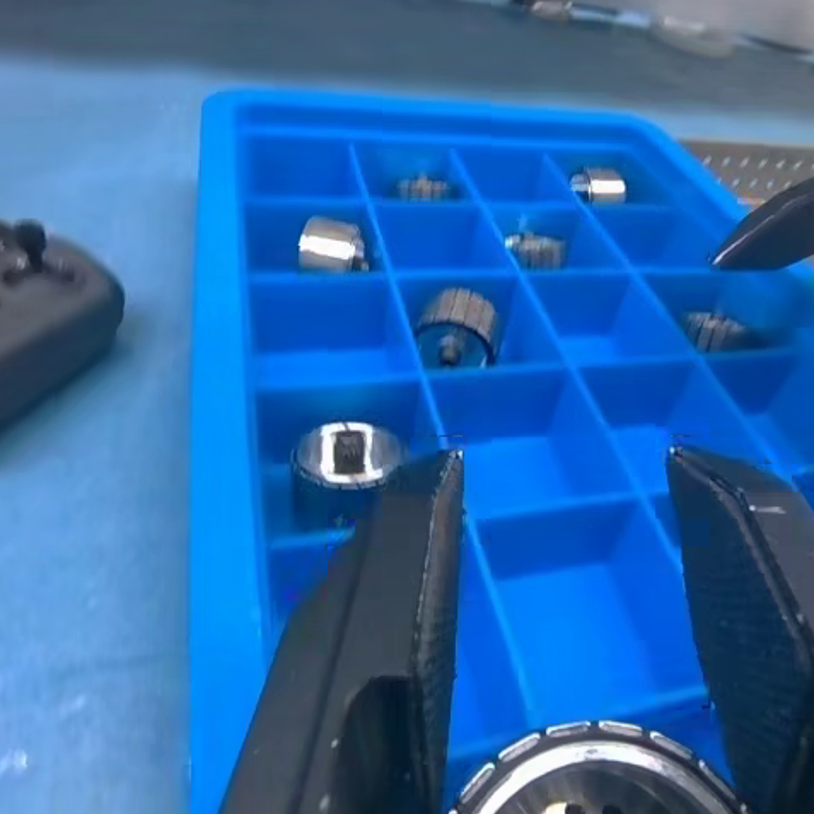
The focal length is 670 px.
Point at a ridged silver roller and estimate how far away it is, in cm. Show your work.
Position in the image: (459, 328)
Opposite edges: (415, 328), (500, 328)
Apparent size = 500 − 415 = 85 px
True size ≈ 3.2 cm
Depth = focal length × true size ÷ apparent size = 670 × 3.2 ÷ 85 = 25.2 cm
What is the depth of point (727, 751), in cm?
8.3
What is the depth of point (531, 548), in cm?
19.2
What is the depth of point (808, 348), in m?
0.259
